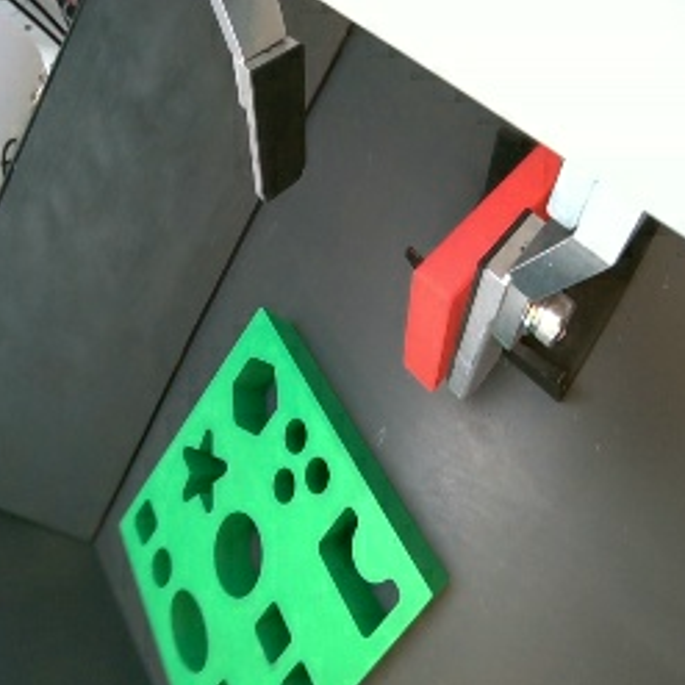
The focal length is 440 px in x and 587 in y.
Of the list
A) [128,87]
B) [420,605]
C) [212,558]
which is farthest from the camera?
[128,87]

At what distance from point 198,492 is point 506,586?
283 millimetres

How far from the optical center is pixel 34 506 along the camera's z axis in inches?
19.28

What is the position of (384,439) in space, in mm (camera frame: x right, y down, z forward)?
(36, 63, 376)

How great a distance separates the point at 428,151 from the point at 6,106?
79.1 centimetres

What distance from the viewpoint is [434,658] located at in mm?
330

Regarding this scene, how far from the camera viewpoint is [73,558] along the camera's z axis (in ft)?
1.62

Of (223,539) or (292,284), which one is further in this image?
(292,284)

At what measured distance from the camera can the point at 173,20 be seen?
1.367 feet

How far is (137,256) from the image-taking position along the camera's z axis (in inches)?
18.03

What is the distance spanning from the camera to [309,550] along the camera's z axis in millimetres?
336

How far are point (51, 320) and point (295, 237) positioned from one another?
268 millimetres

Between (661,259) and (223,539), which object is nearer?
(661,259)

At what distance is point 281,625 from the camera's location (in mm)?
368

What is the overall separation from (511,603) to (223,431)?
10.15 inches

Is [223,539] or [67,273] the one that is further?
[67,273]

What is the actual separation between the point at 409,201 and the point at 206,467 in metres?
0.27

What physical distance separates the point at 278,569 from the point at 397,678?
0.373 ft

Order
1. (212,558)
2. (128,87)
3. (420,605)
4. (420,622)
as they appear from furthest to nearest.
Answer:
(128,87) → (212,558) → (420,622) → (420,605)

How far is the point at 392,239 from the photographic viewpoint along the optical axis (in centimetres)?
40.2

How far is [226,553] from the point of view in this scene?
1.277 feet

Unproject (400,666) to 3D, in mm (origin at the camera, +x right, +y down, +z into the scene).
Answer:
(46, 193, 340)

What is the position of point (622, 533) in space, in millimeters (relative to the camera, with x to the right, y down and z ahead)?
(188, 96, 290)
